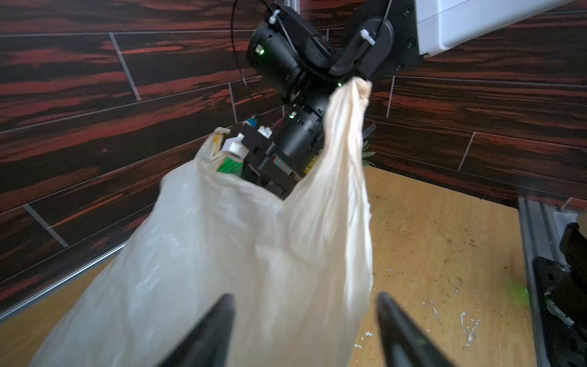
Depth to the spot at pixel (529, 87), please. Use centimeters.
Around 44 cm.

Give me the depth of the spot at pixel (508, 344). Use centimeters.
I'd say 29 cm.

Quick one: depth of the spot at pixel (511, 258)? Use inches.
About 16 in.

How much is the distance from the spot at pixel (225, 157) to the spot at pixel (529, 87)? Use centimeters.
Estimated: 63 cm.

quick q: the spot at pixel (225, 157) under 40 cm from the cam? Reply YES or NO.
YES

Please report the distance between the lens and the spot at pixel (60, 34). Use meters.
That's 0.32 m.

